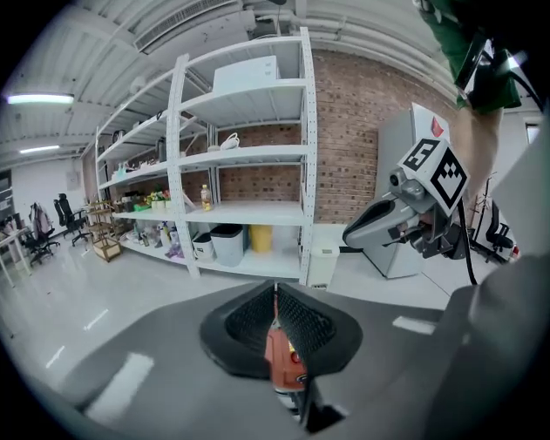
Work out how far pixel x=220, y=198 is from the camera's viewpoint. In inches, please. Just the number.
56.1
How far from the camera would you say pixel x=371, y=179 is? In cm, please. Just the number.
122.8
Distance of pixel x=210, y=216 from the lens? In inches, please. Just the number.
34.4
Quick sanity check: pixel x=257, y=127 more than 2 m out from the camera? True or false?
false
